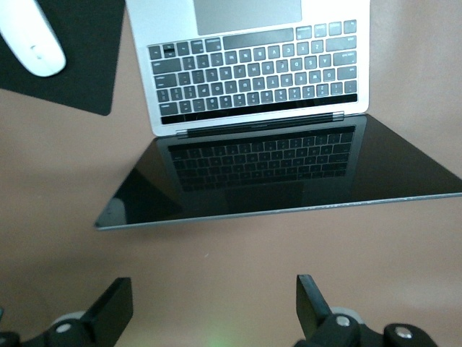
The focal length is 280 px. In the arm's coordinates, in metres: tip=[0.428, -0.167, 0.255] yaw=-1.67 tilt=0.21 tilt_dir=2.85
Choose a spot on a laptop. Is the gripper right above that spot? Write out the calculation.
Laptop: at (227, 64)
Where the gripper would land: (233, 166)
Gap right in the picture ≈ -0.005 m
Gap up in the picture ≈ 0.141 m
Picture right, in the arm's axes = (cos(yaw), sin(yaw)) = (cos(-1.67), sin(-1.67)) = (-0.099, -0.995)
Picture up, in the arm's axes = (-sin(yaw), cos(yaw)) = (0.995, -0.099)
Move = gap right × picture right + gap up × picture up = -0.005 × (-0.099, -0.995) + 0.141 × (0.995, -0.099) = (0.141, -0.009) m
Target = tip + move = (0.428, -0.167) + (0.141, -0.009) = (0.569, -0.176) m
Length of the move = √(0.141² + (-0.009)²) = 0.141 m
Lined up (within 0.02 m)? 0.141 ≥ 0.02, so no
